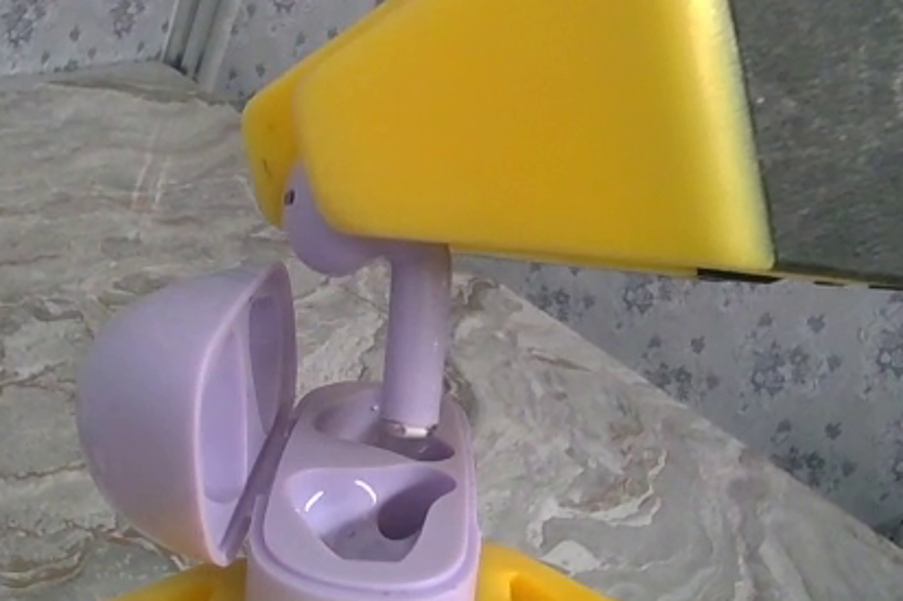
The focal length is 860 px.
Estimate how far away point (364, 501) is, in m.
0.083
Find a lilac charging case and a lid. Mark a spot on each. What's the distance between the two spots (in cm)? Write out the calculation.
Lilac charging case: pixel (353, 519), depth: about 8.2 cm
Lid: pixel (186, 381), depth: about 7.0 cm
Difference across the image: about 2.0 cm
Depth difference = 8.2 - 7.0 = 1.2 cm
Total distance = sqrt(difference across the image^2 + depth difference^2) = sqrt(2.0^2 + 1.2^2) = 2.3 cm
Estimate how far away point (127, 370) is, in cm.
7.3
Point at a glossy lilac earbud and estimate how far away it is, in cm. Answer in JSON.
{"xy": [420, 267], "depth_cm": 8.6}
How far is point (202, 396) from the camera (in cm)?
7.0
